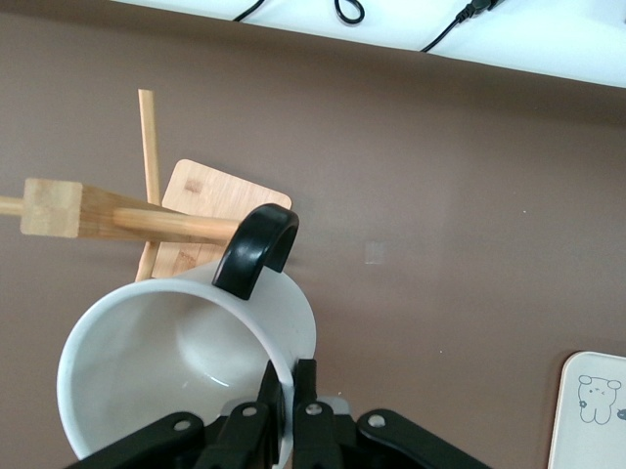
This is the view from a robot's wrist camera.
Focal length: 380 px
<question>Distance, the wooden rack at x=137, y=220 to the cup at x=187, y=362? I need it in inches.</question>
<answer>Estimated: 3 inches.</answer>
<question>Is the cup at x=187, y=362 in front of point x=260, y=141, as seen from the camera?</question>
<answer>Yes.</answer>
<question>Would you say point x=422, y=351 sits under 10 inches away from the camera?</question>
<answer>No.</answer>
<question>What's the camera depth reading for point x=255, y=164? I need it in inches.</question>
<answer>Roughly 20 inches.</answer>
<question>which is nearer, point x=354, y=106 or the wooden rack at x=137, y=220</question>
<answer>Looks like the wooden rack at x=137, y=220.</answer>
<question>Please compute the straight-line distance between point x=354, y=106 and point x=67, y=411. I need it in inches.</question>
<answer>About 18 inches, straight-line.</answer>
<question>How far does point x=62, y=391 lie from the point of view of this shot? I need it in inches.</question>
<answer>Close to 6 inches.</answer>
